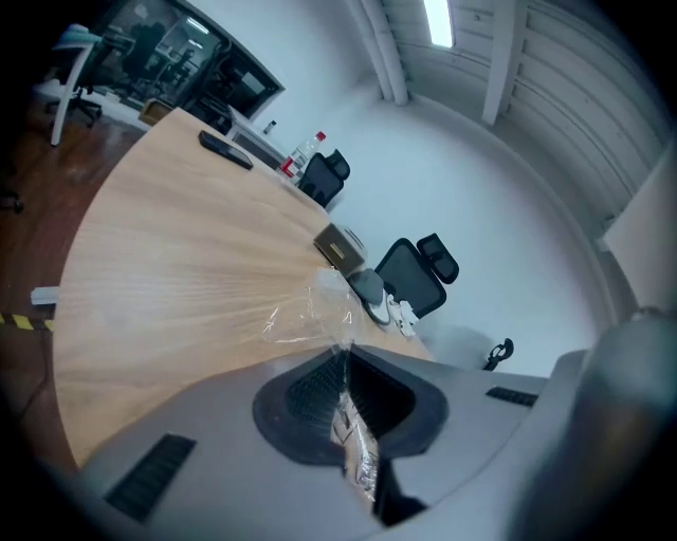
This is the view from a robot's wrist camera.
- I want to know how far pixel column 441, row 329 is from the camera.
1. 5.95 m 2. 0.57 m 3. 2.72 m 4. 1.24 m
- 4
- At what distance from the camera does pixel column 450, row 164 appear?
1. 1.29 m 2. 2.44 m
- 1
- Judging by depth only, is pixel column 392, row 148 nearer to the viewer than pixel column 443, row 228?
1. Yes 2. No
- 2
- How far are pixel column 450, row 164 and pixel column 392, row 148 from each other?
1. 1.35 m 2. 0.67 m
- 2
